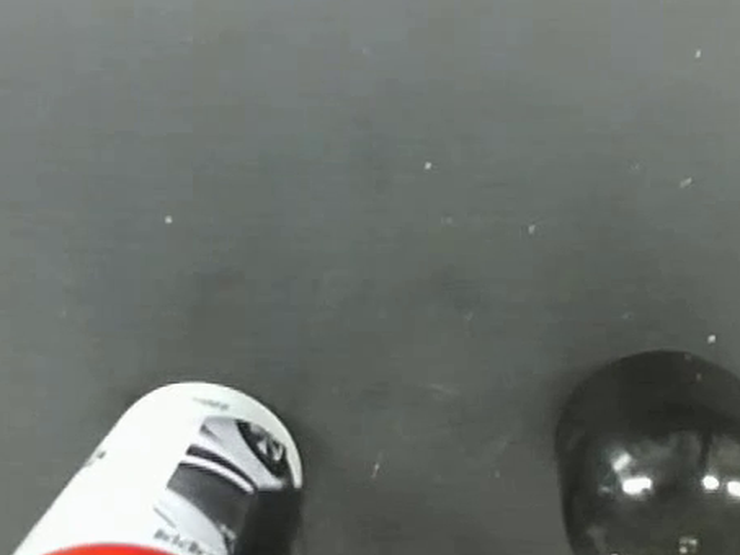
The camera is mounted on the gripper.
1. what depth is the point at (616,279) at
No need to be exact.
0.29 m
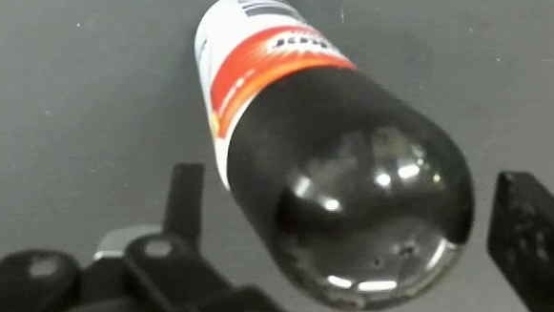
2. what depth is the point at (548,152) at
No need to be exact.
0.38 m
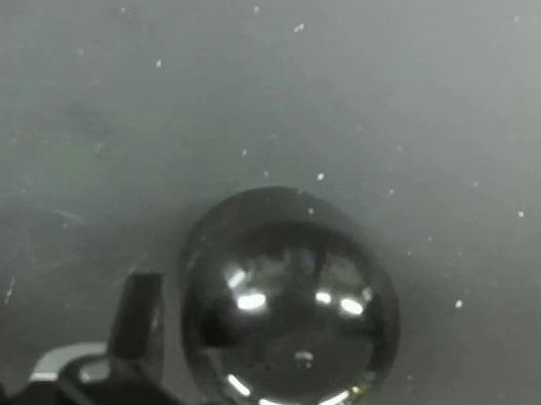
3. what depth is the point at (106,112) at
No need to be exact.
0.19 m
